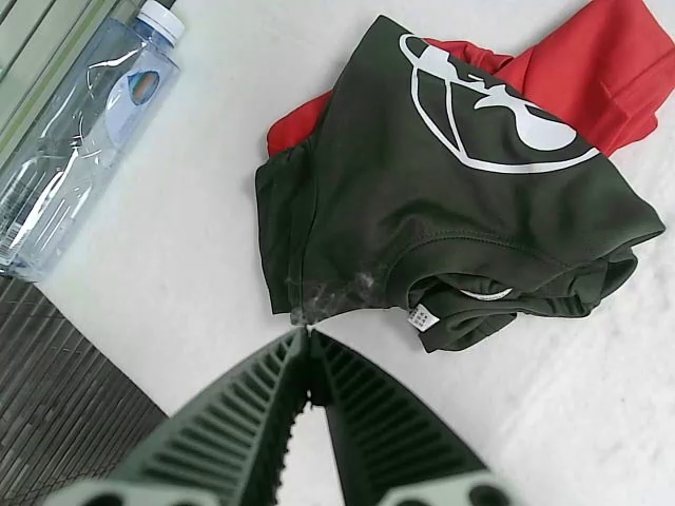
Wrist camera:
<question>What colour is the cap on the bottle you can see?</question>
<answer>White.</answer>
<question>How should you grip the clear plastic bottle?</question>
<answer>Gently, so it isn't crushed.</answer>
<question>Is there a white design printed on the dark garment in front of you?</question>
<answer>Yes, there is.</answer>
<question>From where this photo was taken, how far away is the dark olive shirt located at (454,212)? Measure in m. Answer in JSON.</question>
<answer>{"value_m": 0.27}</answer>
